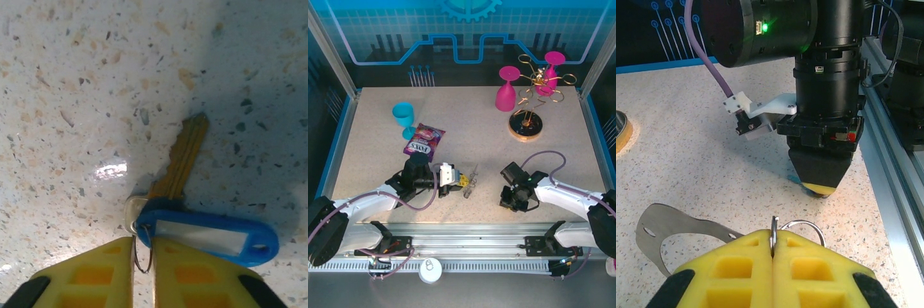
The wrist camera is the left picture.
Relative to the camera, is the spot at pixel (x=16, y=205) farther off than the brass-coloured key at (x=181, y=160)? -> yes
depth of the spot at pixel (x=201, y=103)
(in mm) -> 70 millimeters
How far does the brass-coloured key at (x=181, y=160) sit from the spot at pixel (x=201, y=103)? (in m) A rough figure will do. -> 0.02 meters
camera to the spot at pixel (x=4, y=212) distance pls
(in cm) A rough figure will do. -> 11 centimeters
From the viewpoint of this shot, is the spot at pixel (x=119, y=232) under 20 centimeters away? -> yes
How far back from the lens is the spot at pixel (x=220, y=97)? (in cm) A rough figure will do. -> 7 centimeters
